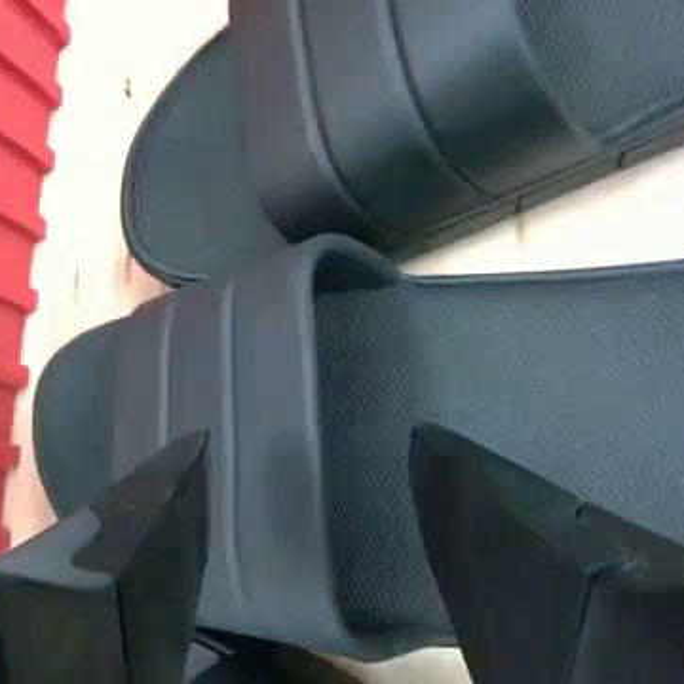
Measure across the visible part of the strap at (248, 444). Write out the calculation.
True size ~ 8.3 cm
Endpoints: (238, 630), (259, 262)
Apparent size = sqrt((259 - 238)**2 + (630 - 262)**2) = 369 px
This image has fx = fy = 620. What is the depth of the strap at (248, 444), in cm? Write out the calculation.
Distance from the camera = focal length * true size / apparent size = 620 * 8.3 / 369 = 13.9 cm
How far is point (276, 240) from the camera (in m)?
0.18
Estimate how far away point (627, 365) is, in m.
0.13
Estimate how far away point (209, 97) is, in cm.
20.7
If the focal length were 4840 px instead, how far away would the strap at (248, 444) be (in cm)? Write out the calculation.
Distance from the camera = focal length * true size / apparent size = 4840 * 8.3 / 369 = 108.9 cm
